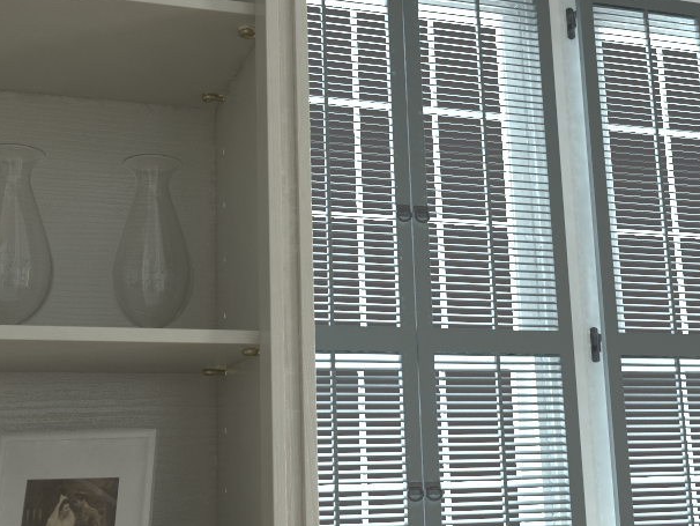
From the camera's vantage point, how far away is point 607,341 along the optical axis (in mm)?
2660

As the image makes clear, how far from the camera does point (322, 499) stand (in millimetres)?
2326

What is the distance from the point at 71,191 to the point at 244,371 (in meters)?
0.39

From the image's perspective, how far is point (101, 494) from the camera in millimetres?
1221

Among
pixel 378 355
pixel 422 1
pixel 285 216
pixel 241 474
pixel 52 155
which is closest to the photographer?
pixel 285 216

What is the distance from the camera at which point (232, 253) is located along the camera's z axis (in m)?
1.43

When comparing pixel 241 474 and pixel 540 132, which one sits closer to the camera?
pixel 241 474

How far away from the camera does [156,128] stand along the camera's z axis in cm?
154

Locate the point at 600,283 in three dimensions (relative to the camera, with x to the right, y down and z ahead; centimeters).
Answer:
(65, 5, 270)

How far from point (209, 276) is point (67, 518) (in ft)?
1.44

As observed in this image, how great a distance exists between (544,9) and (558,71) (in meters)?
0.17

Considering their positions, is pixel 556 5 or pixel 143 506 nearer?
pixel 143 506

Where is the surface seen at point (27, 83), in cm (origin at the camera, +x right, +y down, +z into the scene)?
(-46, -26, 145)

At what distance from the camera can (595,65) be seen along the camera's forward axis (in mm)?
2826

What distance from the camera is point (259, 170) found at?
1.21 meters

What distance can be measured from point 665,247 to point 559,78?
54 cm

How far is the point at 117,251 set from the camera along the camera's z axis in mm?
1314

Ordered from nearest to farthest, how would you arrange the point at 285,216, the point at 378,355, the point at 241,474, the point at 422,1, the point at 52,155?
1. the point at 285,216
2. the point at 241,474
3. the point at 52,155
4. the point at 378,355
5. the point at 422,1

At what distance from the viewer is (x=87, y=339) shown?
111cm

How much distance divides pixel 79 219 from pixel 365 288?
109 centimetres

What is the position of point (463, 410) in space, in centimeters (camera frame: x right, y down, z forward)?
(28, 36, 249)

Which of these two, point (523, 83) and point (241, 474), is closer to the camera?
point (241, 474)

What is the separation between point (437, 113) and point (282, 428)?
5.37 feet
